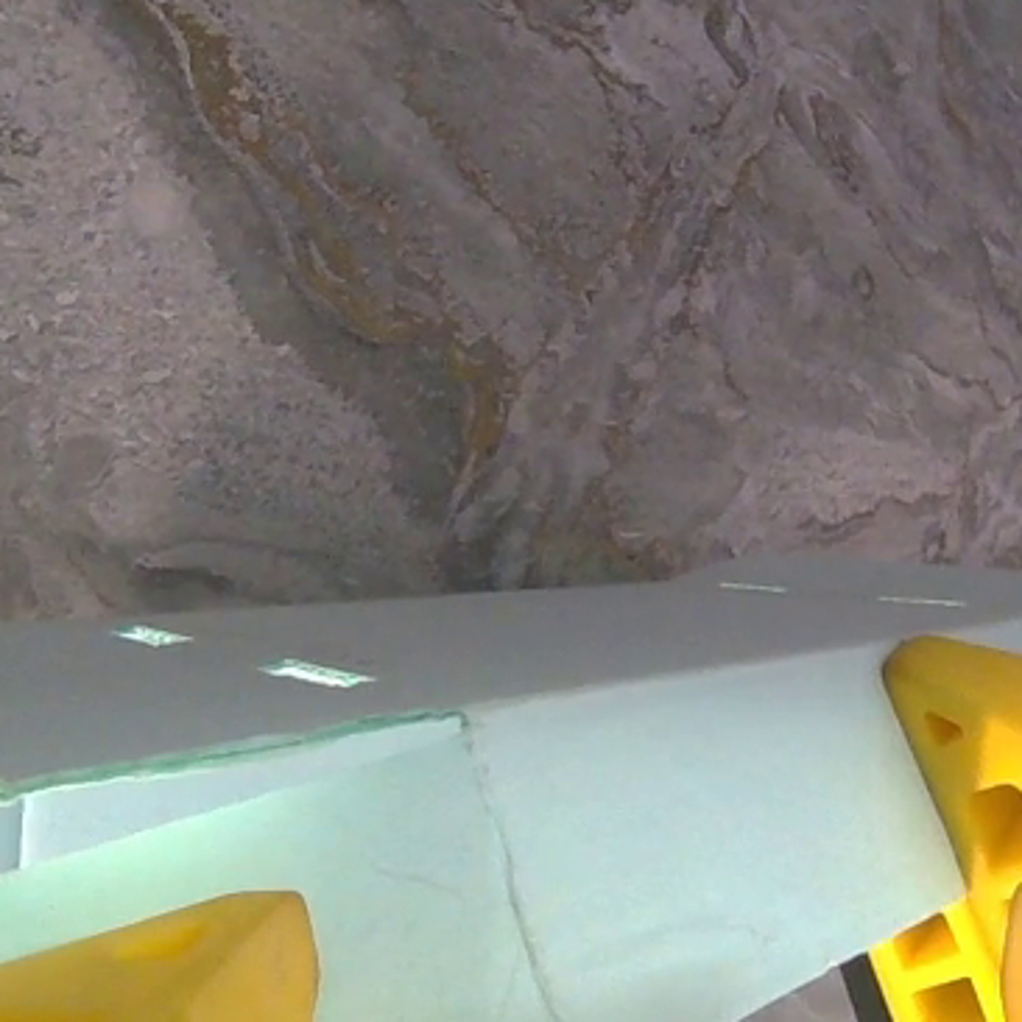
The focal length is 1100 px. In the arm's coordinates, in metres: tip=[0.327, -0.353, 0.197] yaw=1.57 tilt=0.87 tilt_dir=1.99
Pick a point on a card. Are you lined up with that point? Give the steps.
Card: pixel (654, 819)
Going straight down, the gripper lands at: (512, 884)
Error right in the image ≈ 0.021 m
Error up in the image ≈ 0.001 m
Image right, in the arm's axes = (cos(yaw), sin(yaw)) = (cos(1.57), sin(1.57)) = (0.001, 1.000)
Image up, in the arm's axes = (-sin(yaw), cos(yaw)) = (-1.000, 0.001)
Move = error right × image right + error up × image up = 0.021 × (0.001, 1.000) + 0.001 × (-1.000, 0.001) = (-0.001, 0.021) m
New position = tip + move = (0.327, -0.353) + (-0.001, 0.021) = (0.326, -0.332) m
Length of the move = √((-0.001)² + 0.021²) = 0.021 m
Lined up (within 0.02 m)? 0.021 ≥ 0.02, so no
